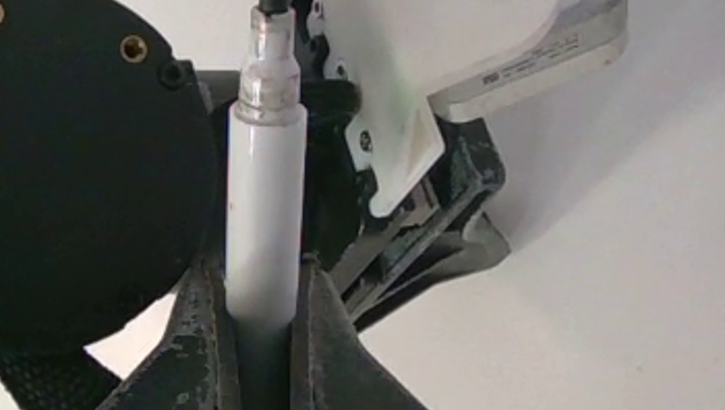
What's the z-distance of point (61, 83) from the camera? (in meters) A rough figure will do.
It's about 0.13 metres away.
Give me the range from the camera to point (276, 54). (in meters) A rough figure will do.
It's roughly 0.10 metres from the lens.
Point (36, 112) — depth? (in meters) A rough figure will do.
It's about 0.12 metres away.
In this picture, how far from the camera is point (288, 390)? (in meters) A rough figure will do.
Estimated at 0.09 metres.
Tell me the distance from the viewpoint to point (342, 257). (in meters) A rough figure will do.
The camera is 0.22 metres from point (342, 257).
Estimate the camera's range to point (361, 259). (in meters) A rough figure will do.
0.22 metres or so.
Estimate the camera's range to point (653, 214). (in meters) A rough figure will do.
It's roughly 0.31 metres from the lens.
